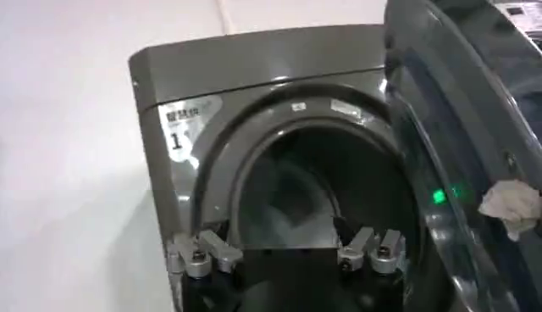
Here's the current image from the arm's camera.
### quick q: the surface at (14, 114) under 60 cm from the cam?
no

### When you look at this photo, can you tell me which of the two, the surface at (218, 77) or the surface at (57, 147), is positioned farther away from the camera that took it?
the surface at (57, 147)

### what is the distance from camera to the surface at (80, 126) minus the distance to the surface at (215, 99)
Use cm. Round it.
~75 cm

### how far away is the surface at (215, 99) from the surface at (57, 147)
Use cm. Round it.
~114 cm

### Distance, the surface at (218, 77) to the surface at (257, 109) (cm)? Round it.
~11 cm

### Give me the range from the camera to the surface at (257, 109). Use cm. Round it.
~63 cm

